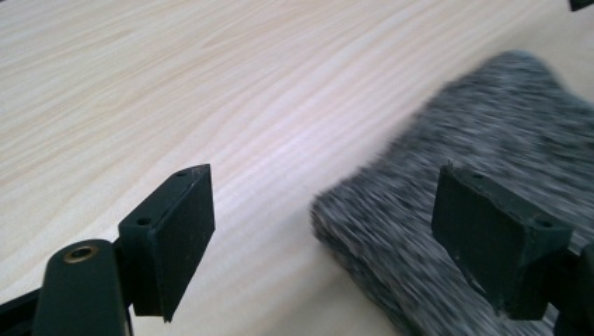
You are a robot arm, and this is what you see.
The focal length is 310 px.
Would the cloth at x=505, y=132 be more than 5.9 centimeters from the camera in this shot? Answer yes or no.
yes

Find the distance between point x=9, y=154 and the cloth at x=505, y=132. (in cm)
28.0

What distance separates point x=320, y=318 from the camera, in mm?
138

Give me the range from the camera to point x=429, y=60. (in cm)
21.0

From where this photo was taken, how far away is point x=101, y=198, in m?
0.172

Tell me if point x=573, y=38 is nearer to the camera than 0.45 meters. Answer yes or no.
yes

